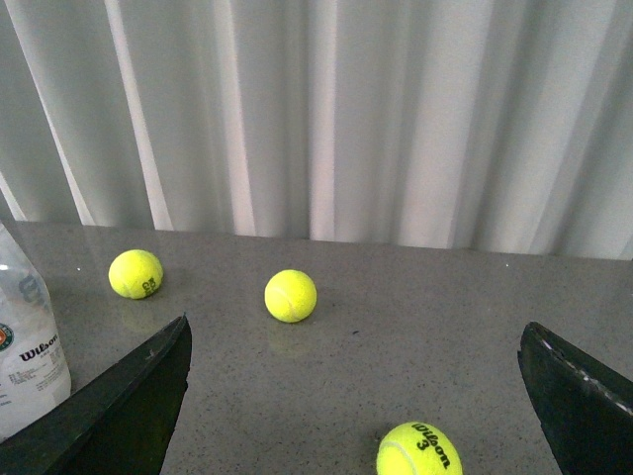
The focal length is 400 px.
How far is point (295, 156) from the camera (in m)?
0.672
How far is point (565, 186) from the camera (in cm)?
64.0
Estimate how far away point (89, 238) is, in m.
0.715
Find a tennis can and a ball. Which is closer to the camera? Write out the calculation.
Tennis can: pixel (25, 346), depth ≈ 33.2 cm
Ball: pixel (417, 450), depth ≈ 30.0 cm
Comparison: 30.0 < 33.2
Closer: ball
